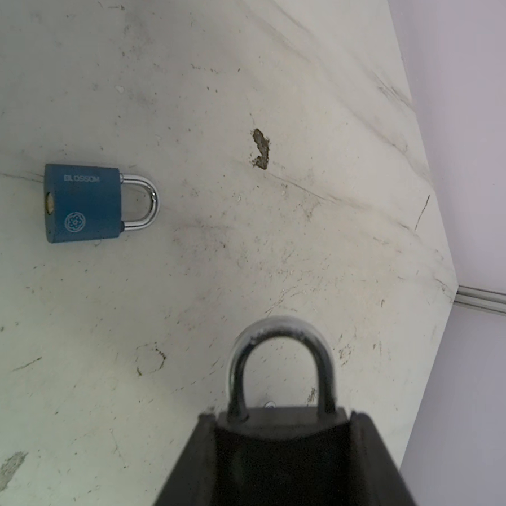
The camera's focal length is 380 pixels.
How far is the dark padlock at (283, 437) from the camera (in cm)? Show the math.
Real size ≈ 3.1 cm
Edges: (216, 438), (349, 437)
Apparent size = √((349 - 216)² + (438 - 437)²) = 133 px
Depth = focal length · real size / apparent size = 380 · 3.1 / 133 = 8.9 cm
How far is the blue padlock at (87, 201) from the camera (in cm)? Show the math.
Real size ≈ 6.5 cm
Edges: (44, 203), (157, 200)
Apparent size = √((157 - 44)² + (203 - 200)²) = 113 px
Depth = focal length · real size / apparent size = 380 · 6.5 / 113 = 21.9 cm
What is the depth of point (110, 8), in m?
0.215
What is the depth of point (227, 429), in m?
0.087
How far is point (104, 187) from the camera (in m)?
0.207
